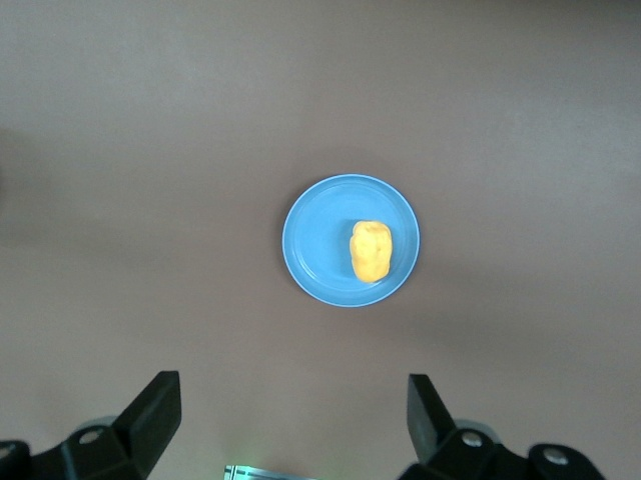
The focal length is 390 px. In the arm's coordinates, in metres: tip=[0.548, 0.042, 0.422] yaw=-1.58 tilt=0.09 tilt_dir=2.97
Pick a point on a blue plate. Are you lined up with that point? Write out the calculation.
Blue plate: pixel (322, 219)
Spot straight below the gripper: (316, 224)
Gap right in the picture ~ 0.008 m
Gap up in the picture ~ 0.006 m
Picture right, in the arm's axes = (cos(yaw), sin(yaw)) = (cos(-1.58), sin(-1.58)) = (-0.009, -1.000)
Picture up, in the arm's axes = (-sin(yaw), cos(yaw)) = (1.000, -0.009)
Move = gap right * picture right + gap up * picture up = 0.008 * (-0.009, -1.000) + 0.006 * (1.000, -0.009) = (0.006, -0.008) m
Target = tip + move = (0.548, 0.042) + (0.006, -0.008) = (0.554, 0.034) m
Length of the move = sqrt(0.006**2 + (-0.008)**2) = 0.010 m
Lined up (within 0.02 m)? 0.010 < 0.02, so yes
